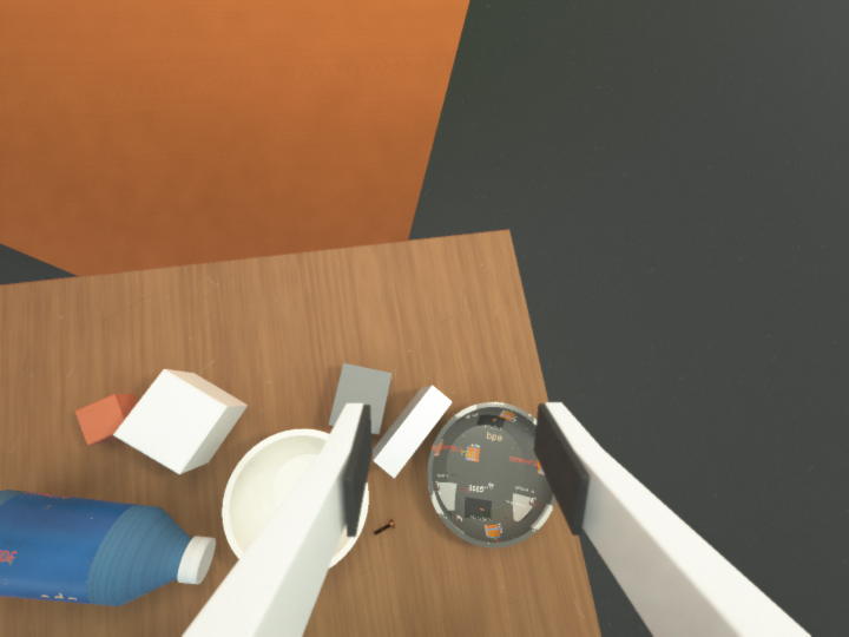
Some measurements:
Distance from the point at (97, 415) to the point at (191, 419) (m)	0.084 metres
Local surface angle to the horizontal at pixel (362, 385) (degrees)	0°
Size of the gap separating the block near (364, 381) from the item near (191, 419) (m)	0.076 metres
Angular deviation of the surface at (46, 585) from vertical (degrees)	65°
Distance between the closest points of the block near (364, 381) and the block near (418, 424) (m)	0.006 metres
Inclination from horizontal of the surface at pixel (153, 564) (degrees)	32°
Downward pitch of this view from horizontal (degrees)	76°
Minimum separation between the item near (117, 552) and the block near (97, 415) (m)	0.037 metres
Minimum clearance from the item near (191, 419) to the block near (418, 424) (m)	0.119 metres
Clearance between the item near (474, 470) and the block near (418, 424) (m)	0.013 metres
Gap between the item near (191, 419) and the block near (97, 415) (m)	0.006 metres
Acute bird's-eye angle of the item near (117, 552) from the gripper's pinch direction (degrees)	9°
